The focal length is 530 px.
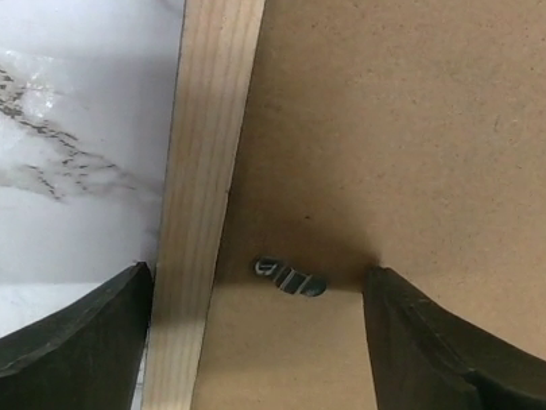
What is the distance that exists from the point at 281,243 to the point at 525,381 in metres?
0.085

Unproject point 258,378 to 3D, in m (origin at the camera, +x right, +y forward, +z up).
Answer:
(-0.005, 0.176, -0.058)

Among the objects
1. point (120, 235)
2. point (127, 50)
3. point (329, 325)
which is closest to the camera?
point (127, 50)

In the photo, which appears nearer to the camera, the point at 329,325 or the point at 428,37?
the point at 428,37

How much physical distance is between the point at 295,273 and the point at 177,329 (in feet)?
0.122

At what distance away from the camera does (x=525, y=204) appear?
150mm

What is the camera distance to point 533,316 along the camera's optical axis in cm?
17.1

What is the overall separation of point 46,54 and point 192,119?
0.114ft

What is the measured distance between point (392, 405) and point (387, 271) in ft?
0.112

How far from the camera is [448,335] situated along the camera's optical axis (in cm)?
9.3

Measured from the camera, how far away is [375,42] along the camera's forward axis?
4.86 inches

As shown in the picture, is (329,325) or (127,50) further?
(329,325)

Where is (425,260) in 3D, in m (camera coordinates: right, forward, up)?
(0.045, 0.156, -0.017)

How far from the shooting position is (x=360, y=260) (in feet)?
0.507

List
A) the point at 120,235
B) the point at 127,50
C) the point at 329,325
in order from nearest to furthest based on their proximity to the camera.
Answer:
the point at 127,50 < the point at 120,235 < the point at 329,325

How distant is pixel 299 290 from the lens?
15.6 cm

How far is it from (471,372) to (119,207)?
0.098m

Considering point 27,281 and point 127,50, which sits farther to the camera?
point 27,281

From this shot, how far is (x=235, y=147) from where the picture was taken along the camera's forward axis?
12.6 centimetres

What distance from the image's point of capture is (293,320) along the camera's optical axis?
0.163m

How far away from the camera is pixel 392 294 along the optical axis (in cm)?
11.8

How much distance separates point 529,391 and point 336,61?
0.085m

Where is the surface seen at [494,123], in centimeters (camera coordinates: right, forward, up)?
(5.8, 13.7, 2.1)
